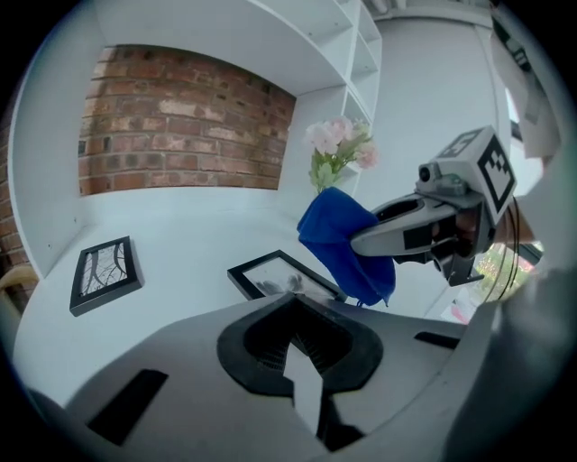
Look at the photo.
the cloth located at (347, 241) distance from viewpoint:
5 inches
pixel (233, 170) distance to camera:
19 inches
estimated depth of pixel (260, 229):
15 inches
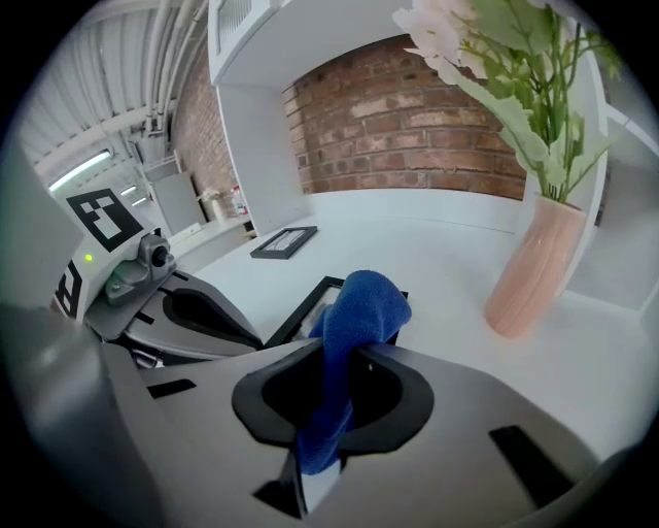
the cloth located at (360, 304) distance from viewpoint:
4 inches
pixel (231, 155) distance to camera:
13 inches
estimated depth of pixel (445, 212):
13 inches
